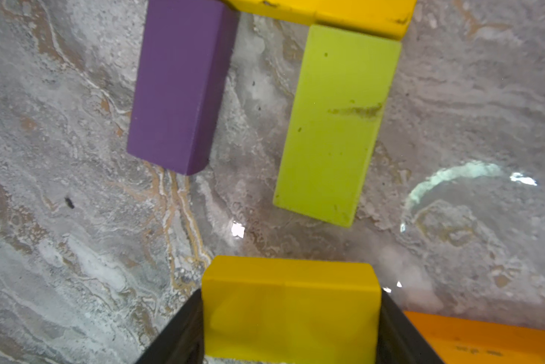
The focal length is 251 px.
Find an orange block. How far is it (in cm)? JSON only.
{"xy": [528, 348], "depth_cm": 9.1}
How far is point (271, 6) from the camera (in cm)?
8.3
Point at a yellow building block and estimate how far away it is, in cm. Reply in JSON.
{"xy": [290, 313], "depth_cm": 8.4}
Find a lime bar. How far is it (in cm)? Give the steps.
Pixel: (335, 123)
Opposite edges: (291, 117), (377, 135)
Size in the image = sqrt((377 - 291)^2 + (135 - 117)^2) = 88 px
Physical size ≈ 3.0 cm
Depth = focal length * physical size / size in the image = 251 * 3.0 / 88 = 8.6 cm
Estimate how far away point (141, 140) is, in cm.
9.9
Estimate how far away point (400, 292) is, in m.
0.106
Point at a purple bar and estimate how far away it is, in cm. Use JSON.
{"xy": [180, 77], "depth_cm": 9.1}
